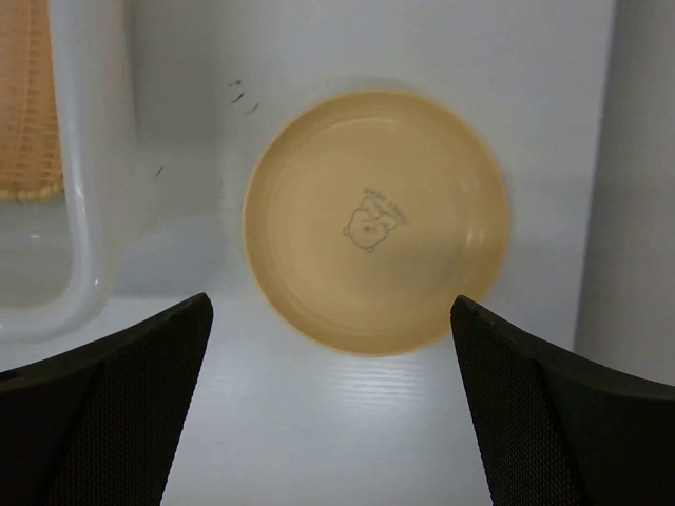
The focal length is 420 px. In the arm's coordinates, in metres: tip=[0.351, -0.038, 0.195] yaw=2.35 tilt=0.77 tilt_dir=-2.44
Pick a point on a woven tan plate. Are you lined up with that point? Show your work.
Woven tan plate: at (32, 178)
Where the gripper would land if lowered vertically: (324, 250)
Error right in the picture ≈ -0.198 m
Error up in the picture ≈ 0.055 m
Picture right, in the arm's axes = (cos(yaw), sin(yaw)) = (cos(2.35), sin(2.35)) = (-0.703, 0.711)
Picture up, in the arm's axes = (-sin(yaw), cos(yaw)) = (-0.711, -0.703)
Move = error right · picture right + error up · picture up = -0.198 · (-0.703, 0.711) + 0.055 · (-0.711, -0.703) = (0.100, -0.179) m
New position = tip + move = (0.351, -0.038) + (0.100, -0.179) = (0.451, -0.217) m
Distance to move = √(0.100² + (-0.179)²) = 0.205 m
Lined up (within 0.02 m)? 0.205 ≥ 0.02, so no
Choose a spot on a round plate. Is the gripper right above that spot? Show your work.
Round plate: at (375, 208)
Where the gripper would land if lowered vertically: (324, 250)
Error right in the picture ≈ 0.040 m
Error up in the picture ≈ 0.033 m
Picture right, in the arm's axes = (cos(yaw), sin(yaw)) = (cos(2.35), sin(2.35)) = (-0.703, 0.711)
Picture up, in the arm's axes = (-sin(yaw), cos(yaw)) = (-0.711, -0.703)
Move = error right · picture right + error up · picture up = 0.040 · (-0.703, 0.711) + 0.033 · (-0.711, -0.703) = (-0.052, 0.005) m
New position = tip + move = (0.351, -0.038) + (-0.052, 0.005) = (0.299, -0.033) m
Distance to move = √((-0.052)² + 0.005²) = 0.052 m
Lined up (within 0.02 m)? 0.052 ≥ 0.02, so no
